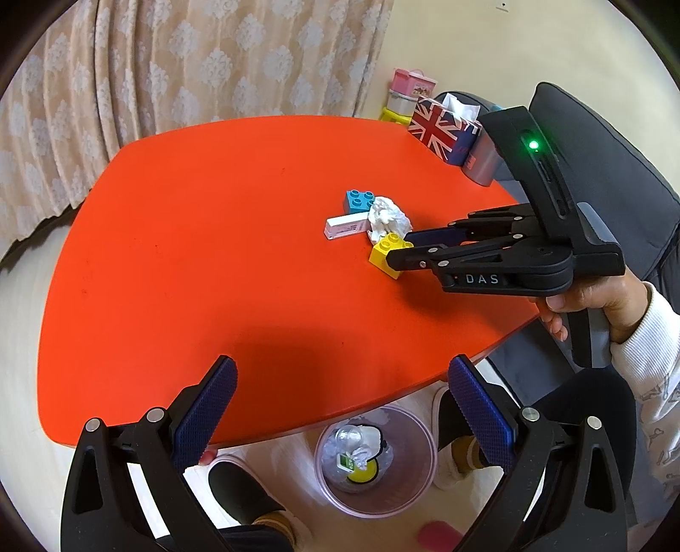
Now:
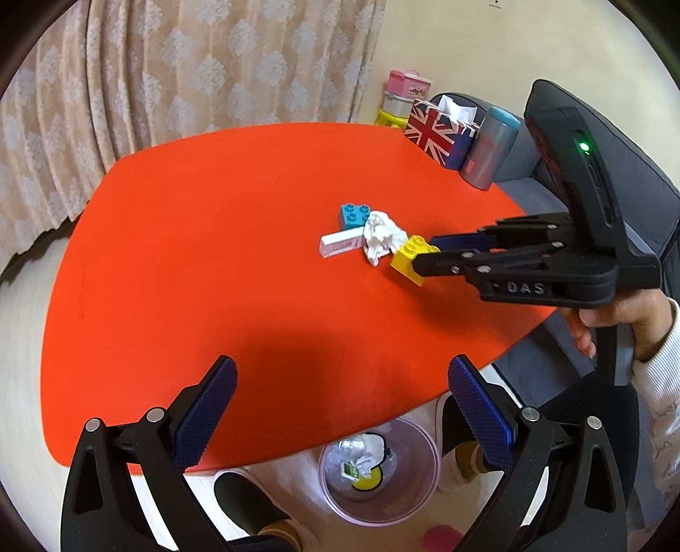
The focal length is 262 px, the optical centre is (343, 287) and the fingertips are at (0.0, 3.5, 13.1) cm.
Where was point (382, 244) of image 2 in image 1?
[385, 228]
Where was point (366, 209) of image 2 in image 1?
[371, 196]
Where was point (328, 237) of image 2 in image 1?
[333, 220]
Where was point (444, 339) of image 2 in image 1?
[437, 329]
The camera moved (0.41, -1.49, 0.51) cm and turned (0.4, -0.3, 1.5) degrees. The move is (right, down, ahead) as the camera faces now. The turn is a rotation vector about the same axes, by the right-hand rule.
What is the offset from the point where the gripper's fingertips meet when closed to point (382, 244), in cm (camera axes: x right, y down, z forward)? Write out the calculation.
In image 1: (385, 228)
Lens distortion: small
With the camera's turn undone = (385, 228) rotated by (-0.4, 0.3, -1.5) degrees = (385, 229)
Disparity in y = 229 − 244 = -15 px
Pixels from centre = 229 − 287 = -58 px
Depth = (focal length × move down − pixels from centre × move ahead) ÷ disparity = (262 × (-1.49) − (-58) × 0.51) ÷ (-15) = (-390.38 − (-29.58)) ÷ (-15) = -360.8 ÷ (-15) = 24.1 cm
Right of the camera ≈ 3.7 cm
Down from the camera ≈ -4.1 cm
From the fingertips = (right, down, depth) − fingertips = (3.7, -4.1, 24.1) − (0.0, 3.5, 13.1) = (3.7, -7.6, 11.0) cm
Between the fingers? no
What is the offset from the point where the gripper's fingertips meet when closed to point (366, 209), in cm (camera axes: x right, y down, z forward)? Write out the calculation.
In image 1: (371, 196)
Lens distortion: too large to triangulate
Depth ≈ 26.4 cm
Right of the camera ≈ 2.5 cm
Down from the camera ≈ -8.1 cm
From the fingertips = (right, down, depth) − fingertips = (2.5, -8.1, 26.4) − (0.0, 3.5, 13.1) = (2.5, -11.6, 13.3) cm
Between the fingers? no
